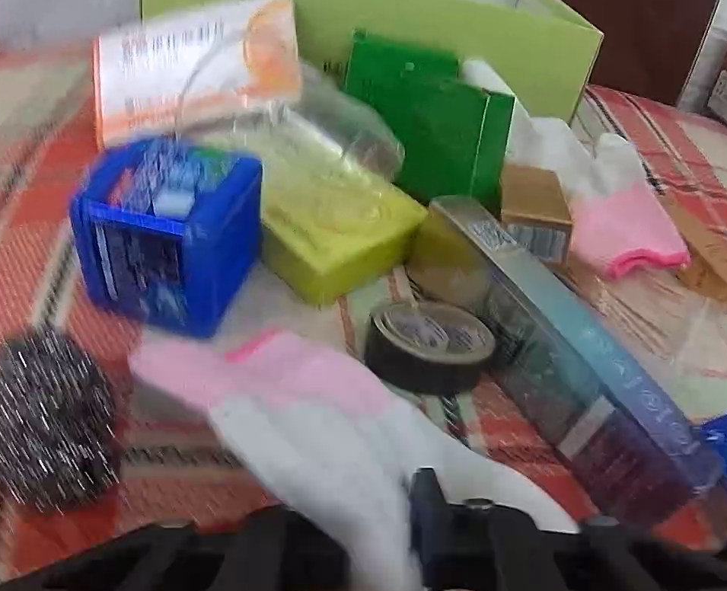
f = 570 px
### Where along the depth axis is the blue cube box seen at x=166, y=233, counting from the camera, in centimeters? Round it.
17cm

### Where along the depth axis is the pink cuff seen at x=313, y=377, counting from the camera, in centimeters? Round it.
17cm

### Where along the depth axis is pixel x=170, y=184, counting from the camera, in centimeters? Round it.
18cm

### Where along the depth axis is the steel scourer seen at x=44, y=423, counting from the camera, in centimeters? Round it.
12cm

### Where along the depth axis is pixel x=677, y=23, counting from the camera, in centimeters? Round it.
46cm

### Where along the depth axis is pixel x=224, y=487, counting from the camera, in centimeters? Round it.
16cm

